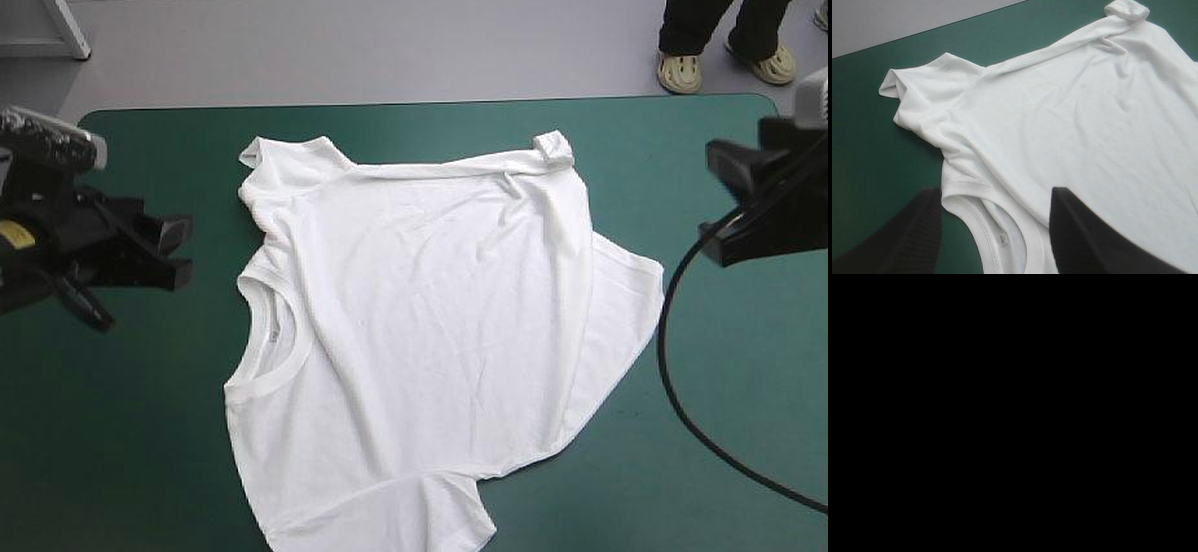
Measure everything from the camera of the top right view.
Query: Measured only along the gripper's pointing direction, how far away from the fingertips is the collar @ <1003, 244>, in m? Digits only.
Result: 0.239
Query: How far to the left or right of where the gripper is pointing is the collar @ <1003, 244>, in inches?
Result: right by 0.5
